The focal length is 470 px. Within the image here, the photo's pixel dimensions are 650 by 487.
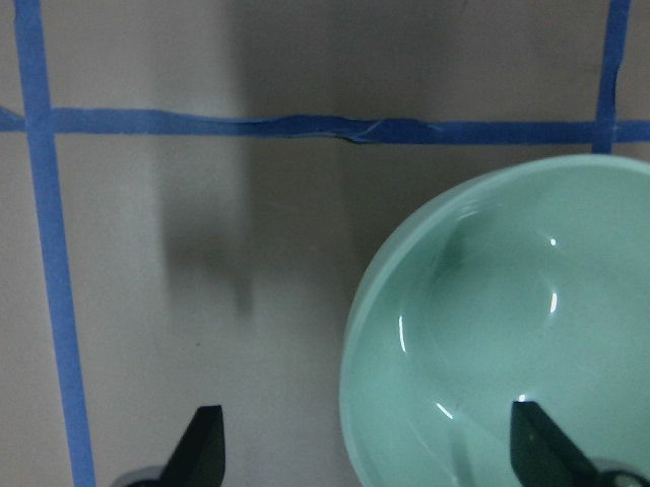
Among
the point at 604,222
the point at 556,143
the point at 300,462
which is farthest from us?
the point at 300,462

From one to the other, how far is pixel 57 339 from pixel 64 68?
4.45 inches

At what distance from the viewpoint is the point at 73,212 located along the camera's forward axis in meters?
0.19

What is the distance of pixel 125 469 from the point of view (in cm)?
22.2

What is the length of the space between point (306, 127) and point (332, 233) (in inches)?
1.84

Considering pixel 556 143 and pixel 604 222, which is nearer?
pixel 604 222

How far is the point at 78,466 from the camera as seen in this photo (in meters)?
0.22

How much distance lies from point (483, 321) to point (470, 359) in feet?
0.06

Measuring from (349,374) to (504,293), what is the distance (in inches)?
4.02

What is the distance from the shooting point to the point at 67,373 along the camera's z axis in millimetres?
209

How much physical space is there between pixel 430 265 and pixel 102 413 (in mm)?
163

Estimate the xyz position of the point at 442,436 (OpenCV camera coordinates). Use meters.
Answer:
(0.051, 0.085, 0.208)

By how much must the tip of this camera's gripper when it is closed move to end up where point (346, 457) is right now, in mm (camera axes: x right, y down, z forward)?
(-3, 47, 72)

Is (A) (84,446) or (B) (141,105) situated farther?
(A) (84,446)

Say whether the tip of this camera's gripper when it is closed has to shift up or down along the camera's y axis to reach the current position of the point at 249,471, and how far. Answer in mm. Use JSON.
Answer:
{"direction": "down", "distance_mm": 52}

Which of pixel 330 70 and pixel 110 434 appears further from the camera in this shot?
pixel 110 434

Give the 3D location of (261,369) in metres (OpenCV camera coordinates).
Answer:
(-0.031, 0.058, 0.218)

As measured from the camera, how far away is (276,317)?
21.3 cm

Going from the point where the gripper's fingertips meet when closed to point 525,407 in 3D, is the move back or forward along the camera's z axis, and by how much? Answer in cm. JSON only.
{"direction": "back", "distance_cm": 2.2}

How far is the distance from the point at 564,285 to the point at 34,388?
0.794 ft

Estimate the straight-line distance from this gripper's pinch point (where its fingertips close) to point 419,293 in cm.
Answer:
6.6

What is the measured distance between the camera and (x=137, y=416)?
0.22 m

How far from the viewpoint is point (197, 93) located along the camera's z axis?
0.618 ft

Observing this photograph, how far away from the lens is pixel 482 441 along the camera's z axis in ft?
0.69

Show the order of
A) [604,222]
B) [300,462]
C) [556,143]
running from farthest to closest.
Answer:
[300,462], [556,143], [604,222]

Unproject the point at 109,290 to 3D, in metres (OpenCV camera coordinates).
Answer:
(-0.094, 0.020, 0.203)

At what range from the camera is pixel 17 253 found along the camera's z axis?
0.19m
